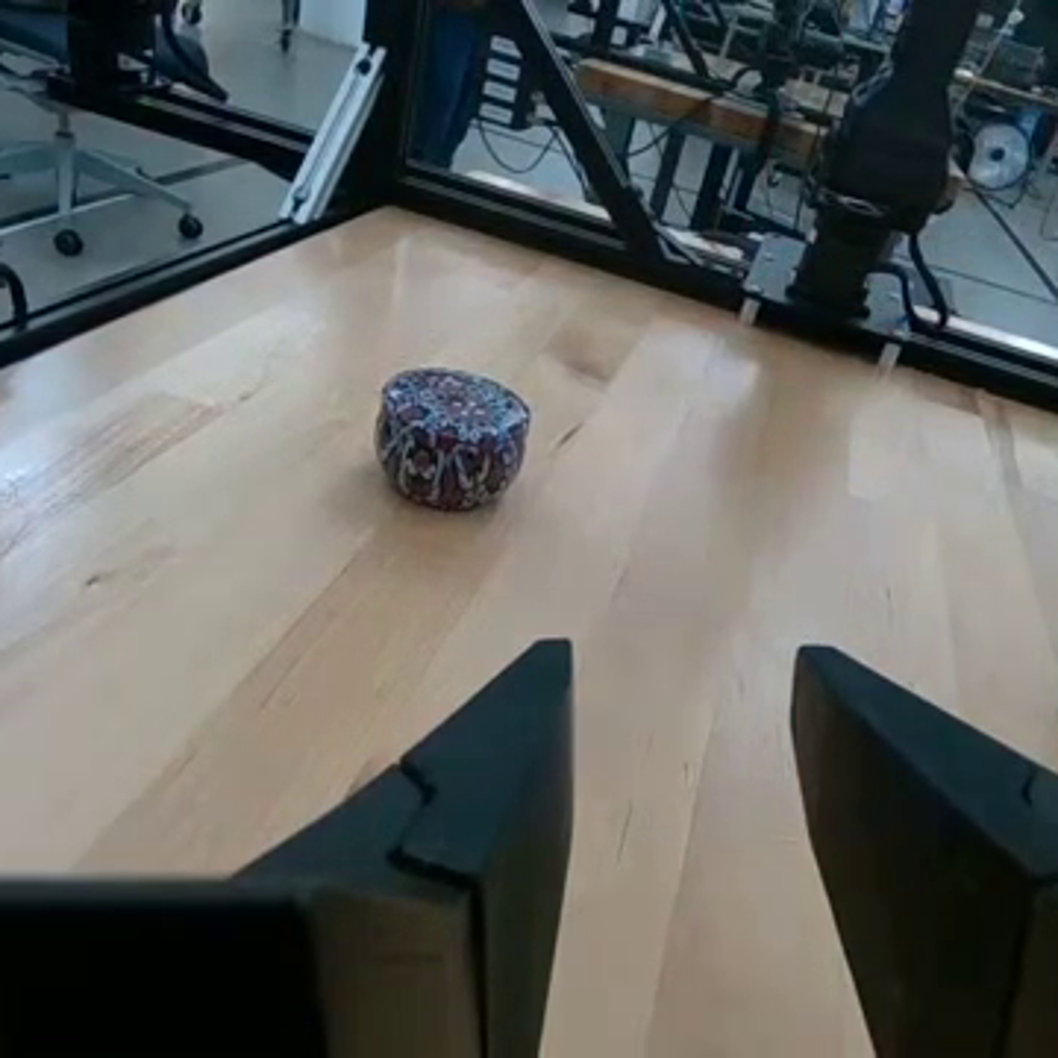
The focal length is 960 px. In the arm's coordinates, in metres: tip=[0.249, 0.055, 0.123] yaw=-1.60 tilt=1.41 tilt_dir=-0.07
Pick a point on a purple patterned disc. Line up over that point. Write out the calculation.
Purple patterned disc: pixel (454, 421)
Going straight down, the gripper lands: below the image
Error right in the image ≈ -0.048 m
Error up in the image ≈ 0.257 m
Image right, in the arm's axes = (cos(yaw), sin(yaw)) = (cos(-1.60), sin(-1.60)) = (-0.029, -1.000)
Image up, in the arm's axes = (-sin(yaw), cos(yaw)) = (1.000, -0.029)
Move = error right · image right + error up · image up = -0.048 · (-0.029, -1.000) + 0.257 · (1.000, -0.029) = (0.258, 0.041) m
New position = tip + move = (0.249, 0.055) + (0.258, 0.041) = (0.507, 0.096) m
Length of the move = √(0.258² + 0.041²) = 0.261 m
Lined up before the move (within 0.02 m)? 0.261 ≥ 0.02, so no
